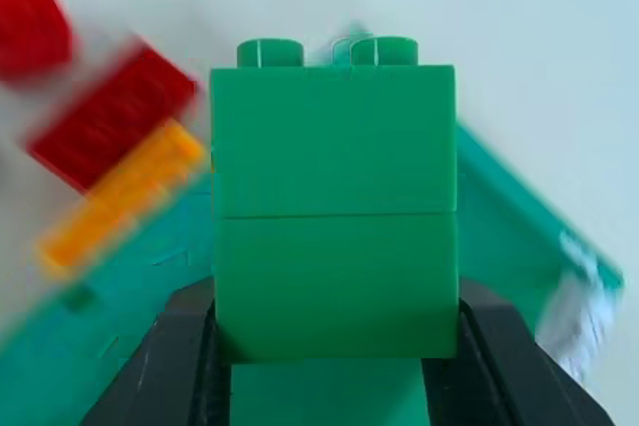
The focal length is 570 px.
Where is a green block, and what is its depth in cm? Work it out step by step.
Position in the image: (334, 286)
Endpoints: (217, 291), (457, 285)
Apparent span = sqrt((457 - 217)**2 + (291 - 285)**2) = 240 px
Real span ~ 3.2 cm
Depth = focal length * real span / apparent span = 570 * 3.2 / 240 = 7.6 cm
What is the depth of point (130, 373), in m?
0.07
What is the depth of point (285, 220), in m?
0.08
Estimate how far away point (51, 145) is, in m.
0.17
